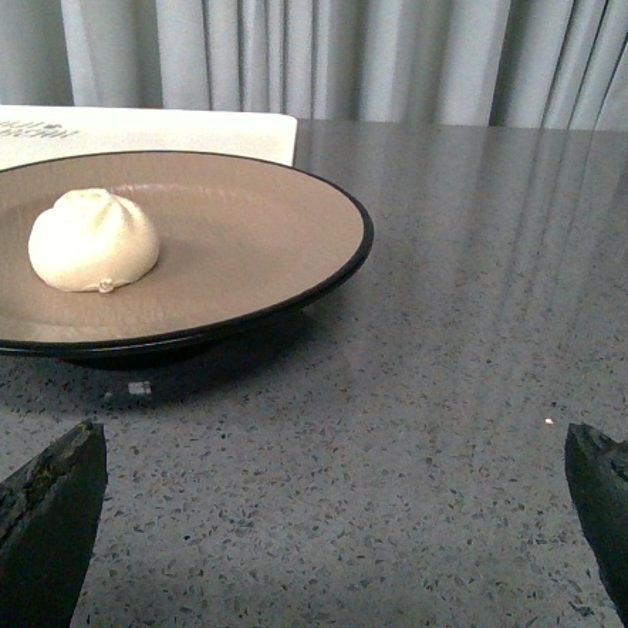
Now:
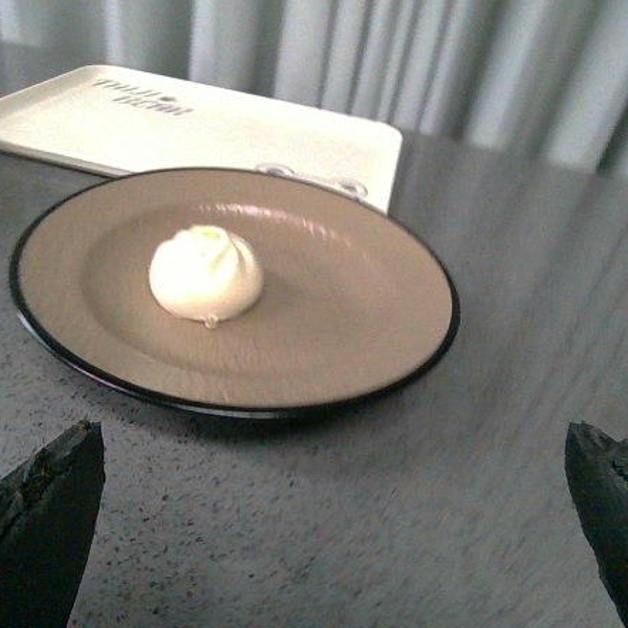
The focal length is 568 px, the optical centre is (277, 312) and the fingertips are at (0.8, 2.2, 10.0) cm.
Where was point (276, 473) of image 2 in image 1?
[204, 429]
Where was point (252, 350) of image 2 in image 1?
[155, 306]
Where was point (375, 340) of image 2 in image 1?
[287, 270]
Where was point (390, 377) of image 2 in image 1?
[303, 290]
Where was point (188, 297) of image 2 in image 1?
[75, 265]
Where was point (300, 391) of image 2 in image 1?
[207, 320]
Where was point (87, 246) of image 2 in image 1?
out of view
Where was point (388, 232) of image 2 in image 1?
[288, 178]
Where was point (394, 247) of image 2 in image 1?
[297, 191]
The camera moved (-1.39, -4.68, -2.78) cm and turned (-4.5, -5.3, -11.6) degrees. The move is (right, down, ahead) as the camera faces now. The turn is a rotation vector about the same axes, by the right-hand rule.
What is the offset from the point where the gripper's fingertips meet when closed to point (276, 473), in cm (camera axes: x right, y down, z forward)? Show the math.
Same point in image 1: (204, 429)
Lens distortion: small
Without the rotation = (204, 429) rotated by (4.5, 5.3, 11.6) degrees = (240, 371)
Parallax in y = 371 − 473 = -102 px
Pixels from centre = 371 − 312 = 59 px
Depth = (focal length × move down − pixels from centre × move ahead) / parallax = (568 × (-4.68) − 59 × (-2.78)) / (-102) = (-2658.24 − (-164.02)) / (-102) = -2494.22 / (-102) = 24.5 cm
Right of the camera = (x − centre x) × depth / focal length = (276 − 277) × 24.5 / 568 = 0.0 cm
Down from the camera = (y − centre y) × depth / focal length = (473 − 312) × 24.5 / 568 = 6.9 cm
Offset = (right, down, depth) − fingertips = (0.0, 6.9, 24.5) − (0.8, 2.2, 10.0) = (-0.8, 4.7, 14.5) cm
Between the fingers? no
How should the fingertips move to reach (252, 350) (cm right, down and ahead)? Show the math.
Same point in image 1: (155, 306)
Lens distortion: small
Without the rotation = (155, 306) rotated by (4.5, 5.3, 11.6) degrees = (216, 243)
Parallax in y = 243 − 350 = -107 px
Pixels from centre = 243 − 312 = -69 px
Depth = (focal length × move down − pixels from centre × move ahead) / parallax = (568 × (-4.68) − (-69) × (-2.78)) / (-107) = (-2658.24 − 191.82) / (-107) = -2850.06 / (-107) = 26.6 cm
Right of the camera = (x − centre x) × depth / focal length = (252 − 277) × 26.6 / 568 = -1.2 cm
Down from the camera = (y − centre y) × depth / focal length = (350 − 312) × 26.6 / 568 = 1.8 cm
Offset = (right, down, depth) − fingertips = (-1.2, 1.8, 26.6) − (0.8, 2.2, 10.0) = (-2.0, -0.4, 16.6) cm
Between the fingers? no
